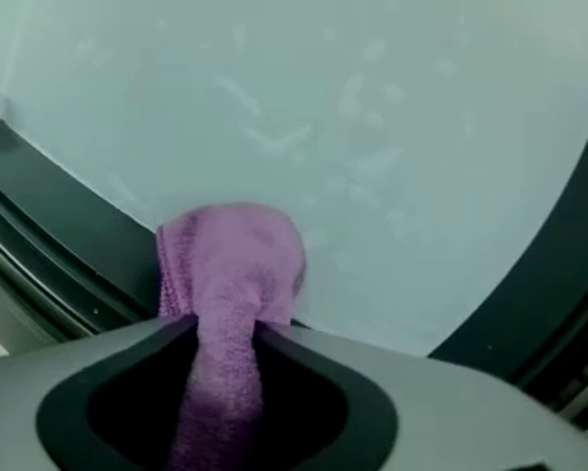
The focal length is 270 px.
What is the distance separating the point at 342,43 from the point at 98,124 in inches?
5.84

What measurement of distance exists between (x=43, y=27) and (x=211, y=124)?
14.8 cm

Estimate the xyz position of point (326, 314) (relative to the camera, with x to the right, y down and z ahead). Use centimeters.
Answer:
(2.1, 4.9, 17.0)

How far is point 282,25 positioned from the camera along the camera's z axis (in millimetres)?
107

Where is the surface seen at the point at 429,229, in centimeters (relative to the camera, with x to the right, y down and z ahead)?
(7.6, -0.2, 14.8)

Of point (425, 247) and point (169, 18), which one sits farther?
point (425, 247)

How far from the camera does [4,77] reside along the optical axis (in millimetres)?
104

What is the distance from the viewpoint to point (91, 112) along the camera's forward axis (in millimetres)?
121

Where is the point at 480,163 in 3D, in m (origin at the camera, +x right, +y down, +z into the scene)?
(0.104, -0.035, 0.134)

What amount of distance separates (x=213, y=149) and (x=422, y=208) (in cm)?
11.7

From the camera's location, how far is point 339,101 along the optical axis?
0.123 metres

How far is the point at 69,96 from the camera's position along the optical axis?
11.6 centimetres

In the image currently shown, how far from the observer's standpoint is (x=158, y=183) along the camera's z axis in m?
0.139

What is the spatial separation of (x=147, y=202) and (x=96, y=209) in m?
0.036

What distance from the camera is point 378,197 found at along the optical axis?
141mm

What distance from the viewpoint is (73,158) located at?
0.435ft

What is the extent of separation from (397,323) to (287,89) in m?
0.154

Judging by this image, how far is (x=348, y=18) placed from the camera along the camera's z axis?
10.6 centimetres

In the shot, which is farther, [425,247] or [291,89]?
[425,247]

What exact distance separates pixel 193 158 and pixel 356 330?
5.71 inches

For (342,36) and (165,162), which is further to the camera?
(165,162)
